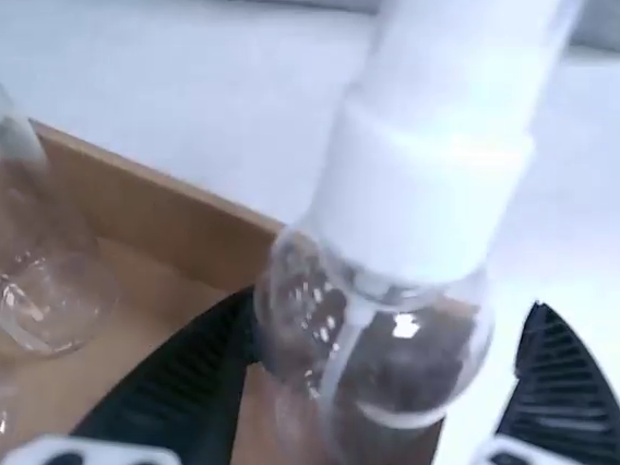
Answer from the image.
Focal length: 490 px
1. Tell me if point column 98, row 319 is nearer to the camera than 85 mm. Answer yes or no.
no
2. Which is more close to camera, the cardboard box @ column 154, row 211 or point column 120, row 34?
The cardboard box @ column 154, row 211 is in front.
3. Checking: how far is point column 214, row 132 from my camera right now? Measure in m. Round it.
Roughly 0.26 m from the viewpoint.
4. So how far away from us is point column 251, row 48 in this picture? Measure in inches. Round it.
It's 12 in away.
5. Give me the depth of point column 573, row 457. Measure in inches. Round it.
About 3 in from the camera.
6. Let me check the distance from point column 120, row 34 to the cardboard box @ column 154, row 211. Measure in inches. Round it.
Estimated: 7 in.
